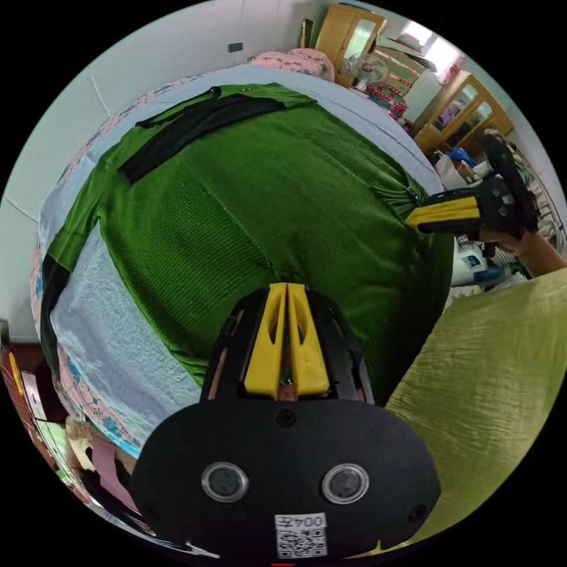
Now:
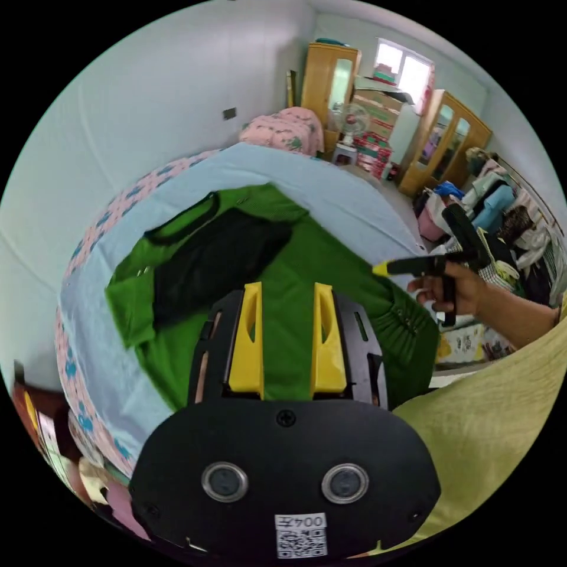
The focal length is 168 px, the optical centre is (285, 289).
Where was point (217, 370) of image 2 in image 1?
on the gripper
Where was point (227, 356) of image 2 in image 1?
on the gripper
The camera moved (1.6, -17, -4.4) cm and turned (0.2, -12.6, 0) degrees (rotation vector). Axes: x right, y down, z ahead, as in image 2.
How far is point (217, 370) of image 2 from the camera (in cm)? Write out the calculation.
Match in image 1: it moves with the camera, so can't triangulate
Depth by eye: about 6.5 cm
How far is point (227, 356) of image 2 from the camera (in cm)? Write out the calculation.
Match in image 1: it moves with the camera, so can't triangulate
Depth by eye: about 7.1 cm
